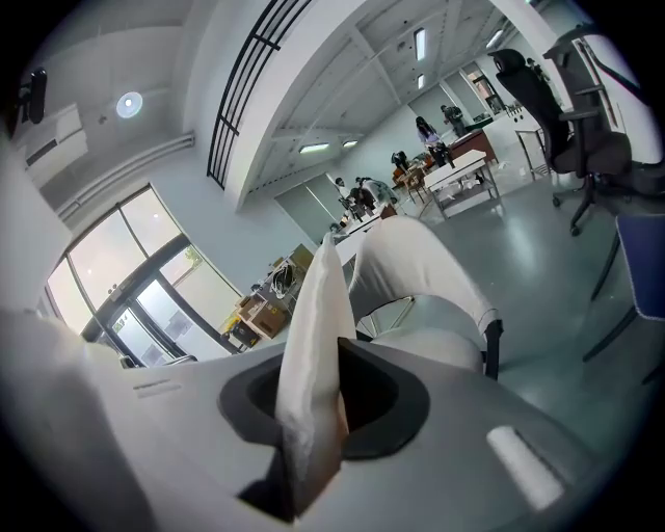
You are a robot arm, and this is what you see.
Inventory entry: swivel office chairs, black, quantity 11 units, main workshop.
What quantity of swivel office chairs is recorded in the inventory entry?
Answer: The recorded quantity is 11 units.
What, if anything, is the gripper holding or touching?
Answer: It is not clear that the gripper is holding anything, although a pale, upright, tapered piece stands in the dark-rimmed opening in the foreground.
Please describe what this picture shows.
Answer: The picture is a tilted wide-angle view of a large indoor workspace with chairs, tables, several people in the background and glass doors on the left, with a pale upright object in a dark-rimmed opening in the foreground.
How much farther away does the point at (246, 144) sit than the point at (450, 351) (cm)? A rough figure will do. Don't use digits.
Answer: one hundred sixty-three centimetres
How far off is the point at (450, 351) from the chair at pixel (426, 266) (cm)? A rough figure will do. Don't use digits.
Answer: twenty-five centimetres
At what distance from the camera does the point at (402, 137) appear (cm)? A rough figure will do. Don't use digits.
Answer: four hundred forty-four centimetres
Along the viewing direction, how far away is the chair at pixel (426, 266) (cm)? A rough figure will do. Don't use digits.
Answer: forty centimetres
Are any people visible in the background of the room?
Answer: Yes, there are.
